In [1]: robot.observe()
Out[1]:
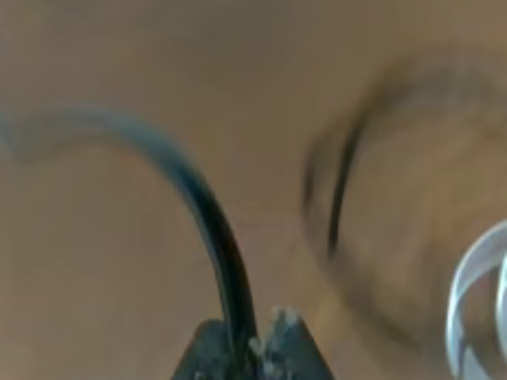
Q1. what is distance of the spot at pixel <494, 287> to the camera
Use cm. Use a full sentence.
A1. The camera's distance to the spot at pixel <494, 287> comes out to 43.9 centimetres.

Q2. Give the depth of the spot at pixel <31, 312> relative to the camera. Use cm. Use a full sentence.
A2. The camera is separated from the spot at pixel <31, 312> by 42.9 centimetres.

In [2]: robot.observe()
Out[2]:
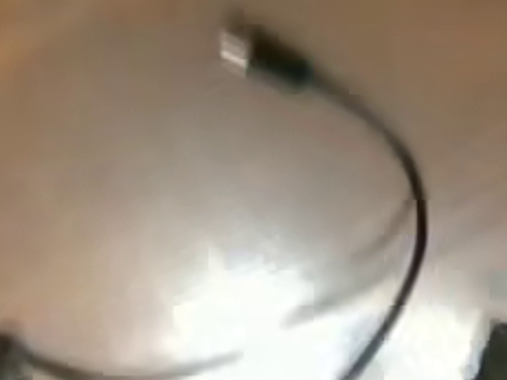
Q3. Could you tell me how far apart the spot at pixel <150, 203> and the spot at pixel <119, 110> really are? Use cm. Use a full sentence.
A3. The vector from the spot at pixel <150, 203> to the spot at pixel <119, 110> has a length of 4.5 centimetres.

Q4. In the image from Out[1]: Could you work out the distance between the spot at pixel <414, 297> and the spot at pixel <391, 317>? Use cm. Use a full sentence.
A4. The actual distance between the spot at pixel <414, 297> and the spot at pixel <391, 317> is close to 1.8 centimetres.

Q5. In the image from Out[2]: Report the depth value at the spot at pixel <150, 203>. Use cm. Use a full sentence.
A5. The spot at pixel <150, 203> has a depth from the camera of 33.3 centimetres.

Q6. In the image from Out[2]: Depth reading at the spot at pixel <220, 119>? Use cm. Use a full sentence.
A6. Seen from the camera, the spot at pixel <220, 119> lies at a depth of 31.7 centimetres.

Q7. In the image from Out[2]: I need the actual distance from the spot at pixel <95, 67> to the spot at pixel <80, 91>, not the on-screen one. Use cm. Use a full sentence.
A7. The straight-line distance between the spot at pixel <95, 67> and the spot at pixel <80, 91> is 1.3 centimetres.

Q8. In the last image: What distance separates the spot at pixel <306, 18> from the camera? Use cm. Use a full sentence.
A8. The scene depth at the spot at pixel <306, 18> is 30.1 centimetres.

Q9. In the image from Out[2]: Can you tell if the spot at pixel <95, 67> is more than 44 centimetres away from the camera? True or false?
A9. false

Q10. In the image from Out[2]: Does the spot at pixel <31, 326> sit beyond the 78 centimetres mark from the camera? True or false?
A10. false

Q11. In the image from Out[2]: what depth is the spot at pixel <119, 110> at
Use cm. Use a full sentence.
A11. The spot at pixel <119, 110> lies at roughly 32.1 centimetres from the camera.

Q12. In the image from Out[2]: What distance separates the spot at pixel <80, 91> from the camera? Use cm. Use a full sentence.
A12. Measured from the camera, the spot at pixel <80, 91> is 31.9 centimetres away.

